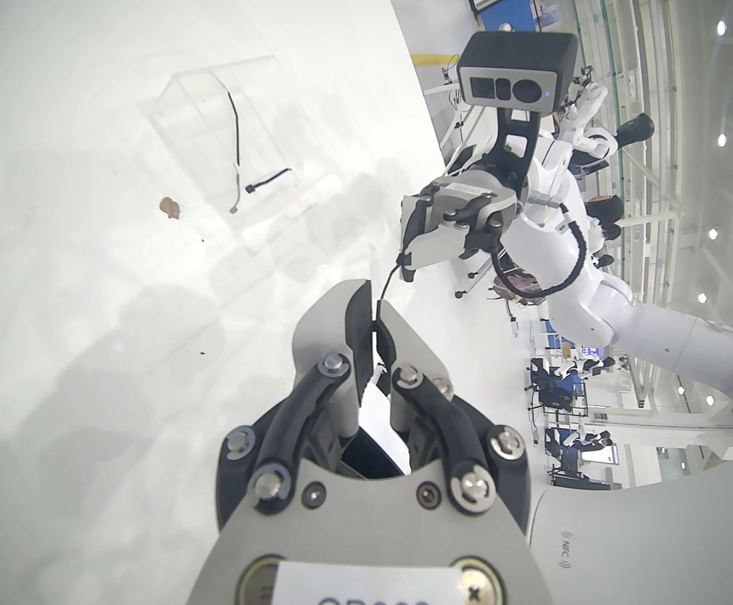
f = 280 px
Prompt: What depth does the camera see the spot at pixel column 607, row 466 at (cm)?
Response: 442.3 centimetres.

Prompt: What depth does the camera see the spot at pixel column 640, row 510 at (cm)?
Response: 27.9 centimetres.

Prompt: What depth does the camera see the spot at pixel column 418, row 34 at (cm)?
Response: 231.3 centimetres.

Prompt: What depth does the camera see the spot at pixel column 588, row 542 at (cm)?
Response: 27.8 centimetres.

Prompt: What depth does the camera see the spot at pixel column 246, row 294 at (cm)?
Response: 21.1 centimetres.

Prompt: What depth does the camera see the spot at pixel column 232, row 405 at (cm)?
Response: 19.4 centimetres.

